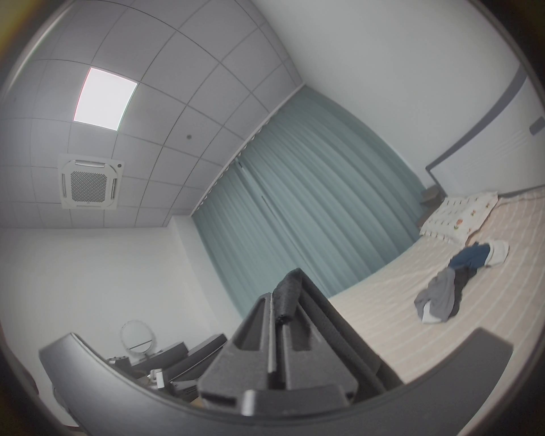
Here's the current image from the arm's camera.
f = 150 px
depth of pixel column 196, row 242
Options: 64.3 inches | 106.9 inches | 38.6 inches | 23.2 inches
106.9 inches
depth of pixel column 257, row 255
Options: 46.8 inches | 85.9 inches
85.9 inches
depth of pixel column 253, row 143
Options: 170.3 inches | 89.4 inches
89.4 inches
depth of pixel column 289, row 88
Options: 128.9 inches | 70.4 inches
70.4 inches
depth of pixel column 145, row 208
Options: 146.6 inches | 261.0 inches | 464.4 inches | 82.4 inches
82.4 inches
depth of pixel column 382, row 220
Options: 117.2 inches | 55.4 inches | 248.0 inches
55.4 inches
